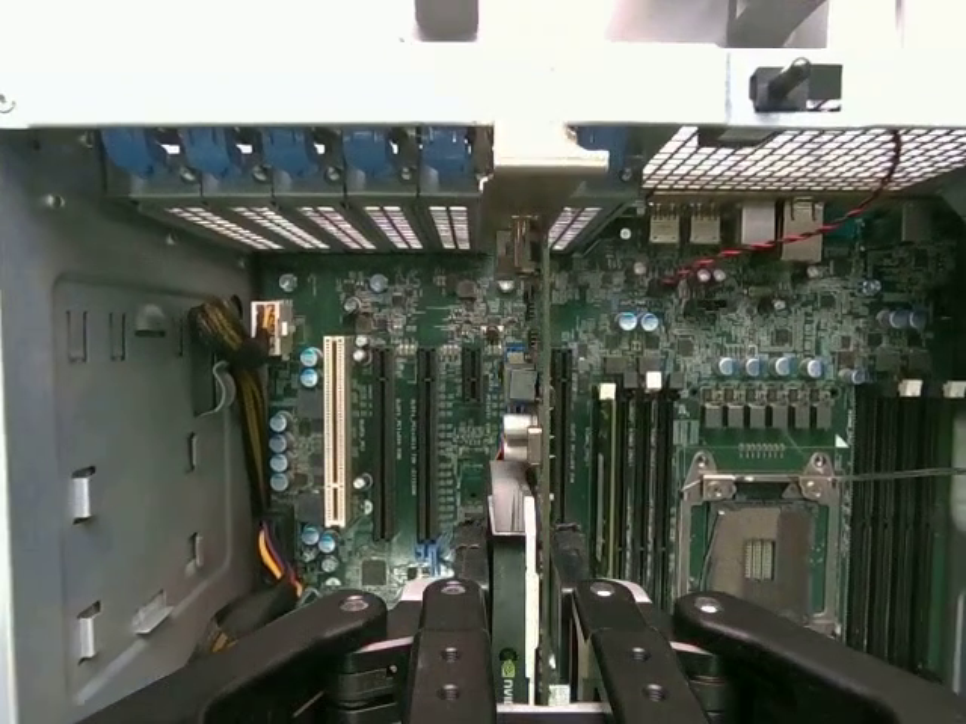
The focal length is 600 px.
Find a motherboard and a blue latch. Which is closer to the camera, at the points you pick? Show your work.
Motherboard: at (722, 388), depth ≈ 27.7 cm
Blue latch: at (132, 150), depth ≈ 15.2 cm
Compare the depths: 15.2 < 27.7
Closer: blue latch
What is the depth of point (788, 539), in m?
0.278
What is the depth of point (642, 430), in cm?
27.4
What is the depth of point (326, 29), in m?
0.287
